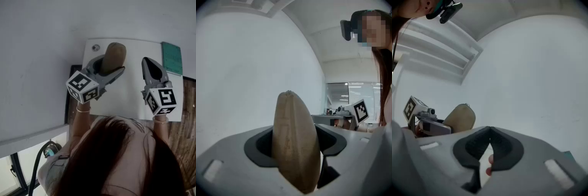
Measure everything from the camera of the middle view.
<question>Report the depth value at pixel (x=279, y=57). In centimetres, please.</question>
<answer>approx. 50.7 cm</answer>
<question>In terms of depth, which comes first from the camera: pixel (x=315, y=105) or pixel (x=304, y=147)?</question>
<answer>pixel (x=304, y=147)</answer>
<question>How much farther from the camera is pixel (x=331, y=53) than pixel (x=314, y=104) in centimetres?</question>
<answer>approx. 21.2 cm</answer>
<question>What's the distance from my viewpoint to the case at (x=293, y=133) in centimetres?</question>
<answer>approx. 7.5 cm</answer>
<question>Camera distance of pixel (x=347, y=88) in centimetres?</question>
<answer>approx. 207.9 cm</answer>
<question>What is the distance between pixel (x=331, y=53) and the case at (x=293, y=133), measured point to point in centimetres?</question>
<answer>approx. 251.2 cm</answer>
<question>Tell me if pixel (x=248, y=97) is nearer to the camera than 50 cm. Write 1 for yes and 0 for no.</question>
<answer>1</answer>
